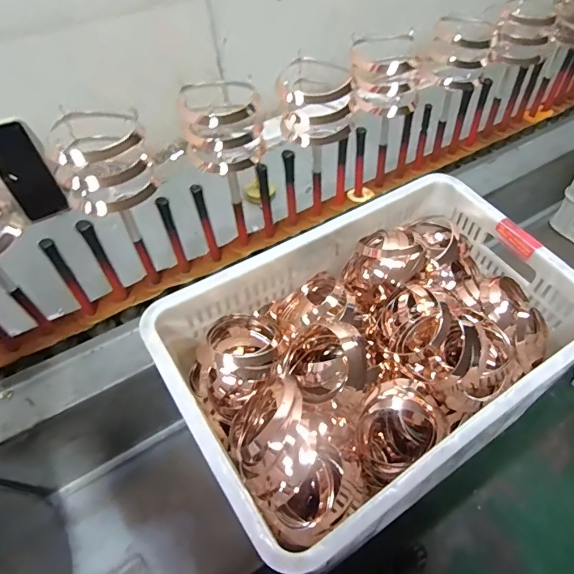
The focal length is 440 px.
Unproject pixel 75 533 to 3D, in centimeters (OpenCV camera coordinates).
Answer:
(-31.4, 37.9, 68.5)

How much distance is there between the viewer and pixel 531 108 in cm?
99.1

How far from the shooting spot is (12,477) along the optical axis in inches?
25.30

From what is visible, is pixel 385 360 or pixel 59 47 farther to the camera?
pixel 59 47

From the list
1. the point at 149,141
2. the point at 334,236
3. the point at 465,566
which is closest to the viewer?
the point at 334,236

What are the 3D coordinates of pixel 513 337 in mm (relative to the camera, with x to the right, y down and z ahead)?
(324, 72, 572)

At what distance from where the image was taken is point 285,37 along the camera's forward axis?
101.9 centimetres

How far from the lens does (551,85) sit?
98.3 cm

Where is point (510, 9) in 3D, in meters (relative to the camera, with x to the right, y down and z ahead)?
(0.424, -0.511, 0.805)

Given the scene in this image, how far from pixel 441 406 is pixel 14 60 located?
0.907 meters

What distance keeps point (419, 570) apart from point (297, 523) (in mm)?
856

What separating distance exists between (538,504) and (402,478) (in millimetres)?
1175

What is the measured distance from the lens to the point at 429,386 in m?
0.529

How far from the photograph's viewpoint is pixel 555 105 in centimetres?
102.3

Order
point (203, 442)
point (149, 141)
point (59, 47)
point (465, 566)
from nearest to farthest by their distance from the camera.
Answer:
point (203, 442) → point (59, 47) → point (149, 141) → point (465, 566)

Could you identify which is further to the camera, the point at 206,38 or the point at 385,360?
the point at 206,38

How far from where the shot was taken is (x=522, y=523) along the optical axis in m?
1.217

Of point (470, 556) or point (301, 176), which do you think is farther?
point (470, 556)

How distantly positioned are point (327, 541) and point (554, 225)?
0.996 meters

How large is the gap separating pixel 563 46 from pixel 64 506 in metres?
1.294

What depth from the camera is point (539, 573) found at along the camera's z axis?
46.17 inches

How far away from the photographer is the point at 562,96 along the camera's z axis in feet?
3.370

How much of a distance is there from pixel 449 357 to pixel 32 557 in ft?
2.029
